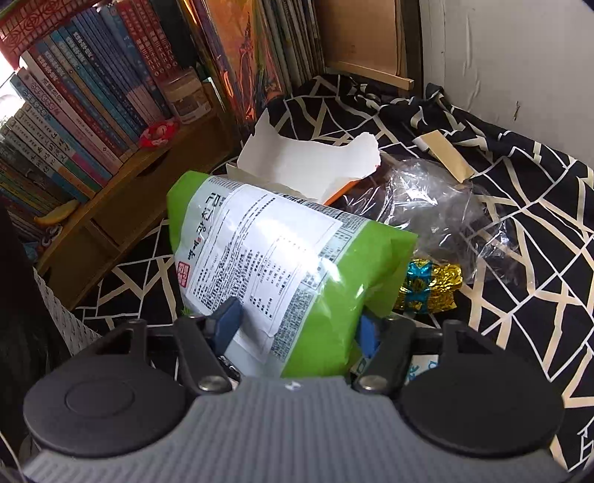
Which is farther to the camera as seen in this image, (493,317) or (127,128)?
(127,128)

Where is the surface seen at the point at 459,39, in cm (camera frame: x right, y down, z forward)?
(21.1, -25.4, 23.7)

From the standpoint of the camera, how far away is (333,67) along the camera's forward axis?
0.396 meters

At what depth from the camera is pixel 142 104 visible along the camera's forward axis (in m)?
0.313

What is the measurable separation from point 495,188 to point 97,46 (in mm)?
527

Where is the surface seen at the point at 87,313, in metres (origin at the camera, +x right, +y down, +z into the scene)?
(-0.272, 0.100, 0.277)

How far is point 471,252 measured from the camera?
0.217 metres

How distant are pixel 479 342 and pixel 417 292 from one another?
0.124 metres

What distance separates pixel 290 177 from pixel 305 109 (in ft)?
0.503

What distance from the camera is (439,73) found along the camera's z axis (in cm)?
30.0

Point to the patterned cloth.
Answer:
(520, 208)

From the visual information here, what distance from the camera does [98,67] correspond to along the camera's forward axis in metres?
0.238

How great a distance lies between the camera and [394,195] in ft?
0.710

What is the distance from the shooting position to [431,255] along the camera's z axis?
0.664 ft

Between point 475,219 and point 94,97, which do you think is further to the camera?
point 94,97

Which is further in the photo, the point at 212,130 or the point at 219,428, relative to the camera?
the point at 212,130

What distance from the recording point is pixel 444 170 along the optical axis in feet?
0.726

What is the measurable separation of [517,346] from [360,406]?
21.1 cm

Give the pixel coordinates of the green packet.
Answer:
(282, 275)
